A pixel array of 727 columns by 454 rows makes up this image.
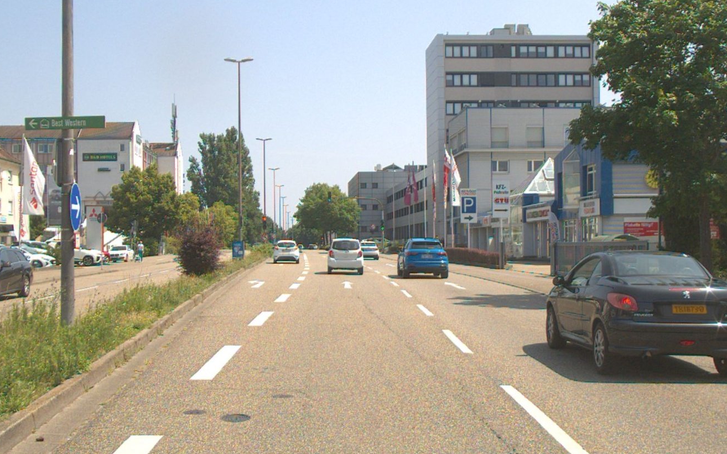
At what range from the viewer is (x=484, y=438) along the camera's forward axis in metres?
7.28

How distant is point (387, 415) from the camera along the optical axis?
26.7ft

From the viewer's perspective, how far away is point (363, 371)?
424 inches

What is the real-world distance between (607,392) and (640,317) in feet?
2.74

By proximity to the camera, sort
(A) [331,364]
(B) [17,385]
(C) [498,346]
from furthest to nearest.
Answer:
(C) [498,346] → (A) [331,364] → (B) [17,385]

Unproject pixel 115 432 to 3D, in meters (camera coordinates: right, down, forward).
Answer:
(-2.05, 1.63, 7.35)

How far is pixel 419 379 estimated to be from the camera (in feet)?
34.1

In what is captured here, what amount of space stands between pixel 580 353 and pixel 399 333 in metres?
4.01

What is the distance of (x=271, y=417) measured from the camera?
8.04 meters

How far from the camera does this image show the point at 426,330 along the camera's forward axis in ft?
52.4

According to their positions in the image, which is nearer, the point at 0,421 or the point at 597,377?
the point at 0,421

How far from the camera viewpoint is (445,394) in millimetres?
9373

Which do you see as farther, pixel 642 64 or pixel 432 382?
pixel 642 64

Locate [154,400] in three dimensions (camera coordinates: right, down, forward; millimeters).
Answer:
(-2071, 1634, 8810)

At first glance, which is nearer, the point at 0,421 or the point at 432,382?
the point at 0,421

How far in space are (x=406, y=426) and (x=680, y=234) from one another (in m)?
19.6

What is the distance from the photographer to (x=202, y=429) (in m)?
7.44

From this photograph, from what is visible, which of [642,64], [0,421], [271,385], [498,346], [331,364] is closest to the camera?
[0,421]

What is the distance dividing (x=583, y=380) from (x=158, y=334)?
6886mm

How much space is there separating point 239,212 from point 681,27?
91.1 feet

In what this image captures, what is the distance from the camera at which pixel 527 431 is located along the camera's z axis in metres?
7.52

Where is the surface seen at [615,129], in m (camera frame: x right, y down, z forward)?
(6.53, -2.41, 23.32)

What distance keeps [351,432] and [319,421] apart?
61cm
